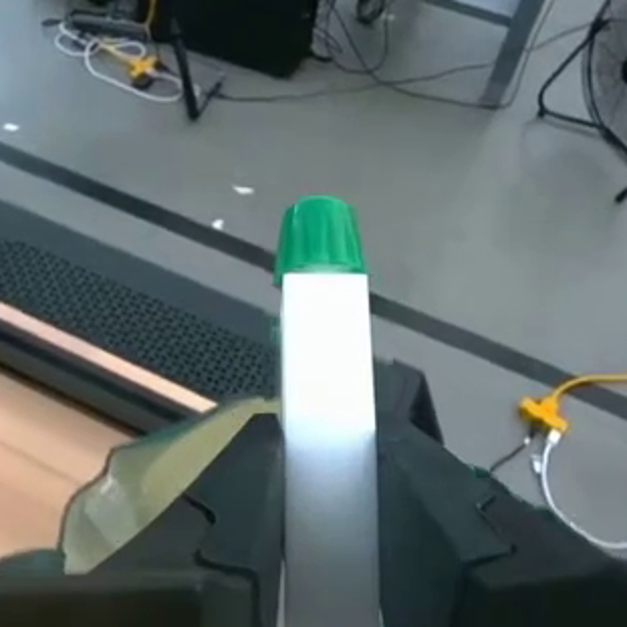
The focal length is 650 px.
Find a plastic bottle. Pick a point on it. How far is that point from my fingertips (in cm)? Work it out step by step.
Where the fingertips would meet: at (322, 441), depth ≈ 10.9 cm
Plastic bottle: at (323, 426), depth ≈ 9.6 cm
Forward = object depth - fingertip depth = 9.6 - 10.9 = -1.3 cm
Right of the fingertips ≈ -0.1 cm
Down from the fingertips ≈ -0.4 cm
Distance = sqrt(forward^2 + right^2 + down^2) = sqrt((-1.3)^2 + (-0.1)^2 + (-0.4)^2) = 1.4 cm
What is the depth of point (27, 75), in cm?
221.0
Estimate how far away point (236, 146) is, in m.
2.07
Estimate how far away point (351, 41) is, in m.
2.62
